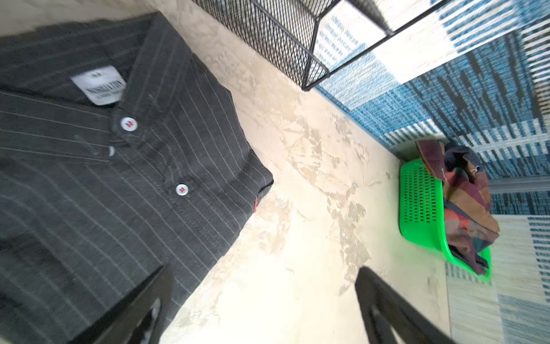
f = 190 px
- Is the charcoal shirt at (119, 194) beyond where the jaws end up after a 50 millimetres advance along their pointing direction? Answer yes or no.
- Yes
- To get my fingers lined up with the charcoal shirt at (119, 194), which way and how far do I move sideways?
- Around 124 millimetres to the left.
